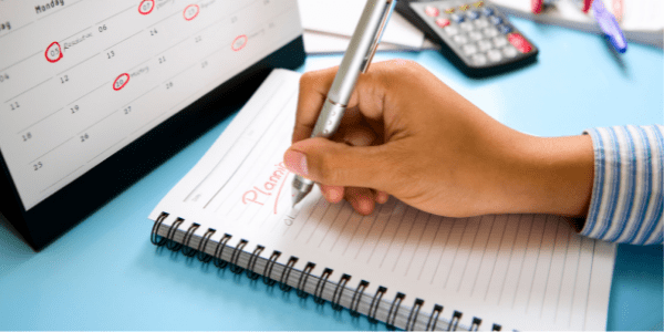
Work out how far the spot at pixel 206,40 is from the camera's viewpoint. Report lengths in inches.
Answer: The spot at pixel 206,40 is at a depth of 22.9 inches.
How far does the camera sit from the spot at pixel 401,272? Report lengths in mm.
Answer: The depth of the spot at pixel 401,272 is 468 millimetres.
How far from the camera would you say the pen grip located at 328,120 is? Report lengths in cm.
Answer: In camera coordinates, the pen grip located at 328,120 has a depth of 50.2 centimetres.
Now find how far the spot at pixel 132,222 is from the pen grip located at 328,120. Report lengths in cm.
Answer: In the real scene, the pen grip located at 328,120 and the spot at pixel 132,222 are separated by 18.0 centimetres, point to point.
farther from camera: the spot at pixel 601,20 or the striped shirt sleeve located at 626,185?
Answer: Of the spot at pixel 601,20 and the striped shirt sleeve located at 626,185, the one with the larger depth is the spot at pixel 601,20.
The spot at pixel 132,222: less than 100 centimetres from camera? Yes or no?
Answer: Yes.
